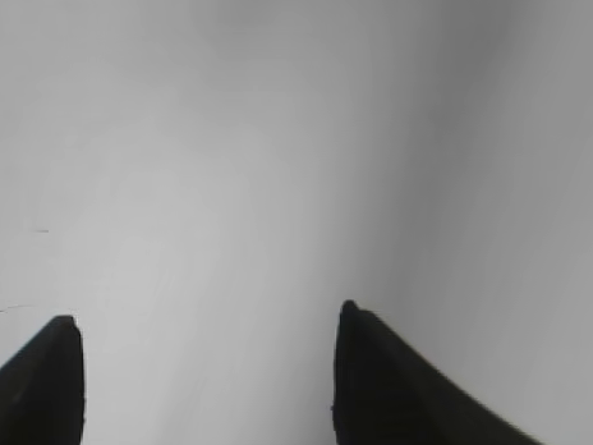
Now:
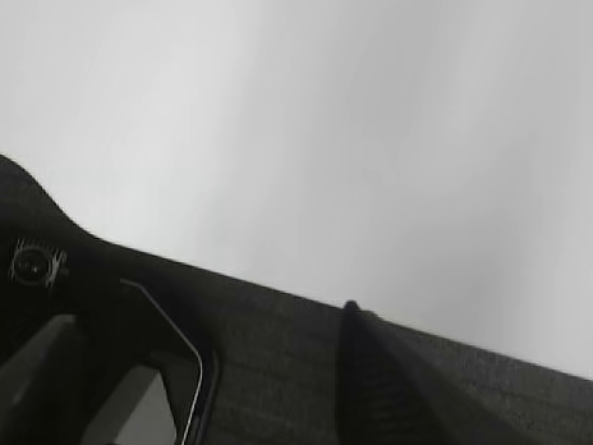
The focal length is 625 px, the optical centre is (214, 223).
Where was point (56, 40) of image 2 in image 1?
hidden
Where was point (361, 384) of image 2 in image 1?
on the gripper
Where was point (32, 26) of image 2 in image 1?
hidden
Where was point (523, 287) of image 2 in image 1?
out of view
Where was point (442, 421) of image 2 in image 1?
on the gripper
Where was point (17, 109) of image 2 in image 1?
out of view
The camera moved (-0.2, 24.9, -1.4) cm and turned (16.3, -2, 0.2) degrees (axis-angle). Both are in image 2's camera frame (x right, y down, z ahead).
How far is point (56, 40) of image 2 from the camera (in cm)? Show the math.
Match in image 1: hidden, so can't triangulate
Depth by eye ≈ 28.6 cm
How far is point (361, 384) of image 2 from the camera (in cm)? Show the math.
Match in image 1: it moves with the camera, so can't triangulate
Depth by eye ≈ 10.5 cm
